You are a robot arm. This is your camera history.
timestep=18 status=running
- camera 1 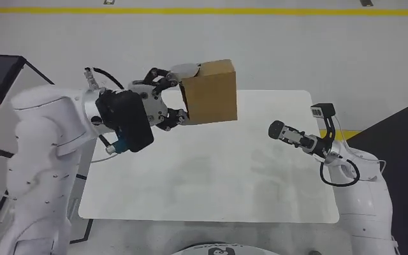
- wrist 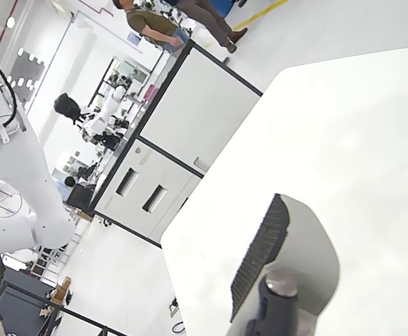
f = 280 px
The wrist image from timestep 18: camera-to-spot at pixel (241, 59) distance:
3.25 m
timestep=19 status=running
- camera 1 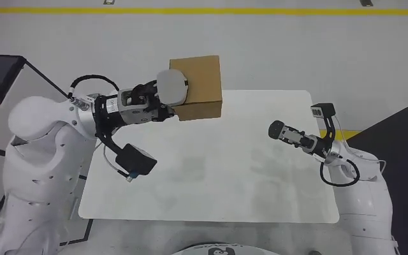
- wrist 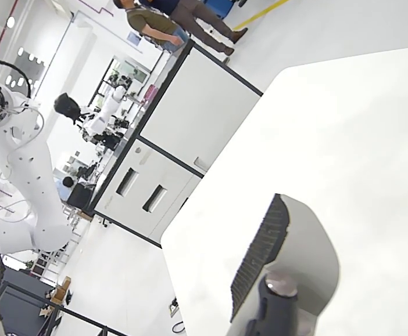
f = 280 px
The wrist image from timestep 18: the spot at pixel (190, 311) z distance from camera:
0.54 m
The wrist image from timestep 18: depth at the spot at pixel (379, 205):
0.38 m
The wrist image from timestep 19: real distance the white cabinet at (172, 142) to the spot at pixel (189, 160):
0.09 m
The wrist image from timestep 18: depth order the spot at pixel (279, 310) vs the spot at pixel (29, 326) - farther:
The spot at pixel (29, 326)
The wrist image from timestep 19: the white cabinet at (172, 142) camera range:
1.08 m
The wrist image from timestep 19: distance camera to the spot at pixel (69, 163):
4.78 m
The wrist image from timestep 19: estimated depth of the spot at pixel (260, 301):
0.08 m
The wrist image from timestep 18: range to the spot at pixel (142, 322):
1.92 m
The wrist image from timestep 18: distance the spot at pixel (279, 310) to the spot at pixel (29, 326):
3.90 m
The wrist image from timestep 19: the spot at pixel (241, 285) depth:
0.10 m
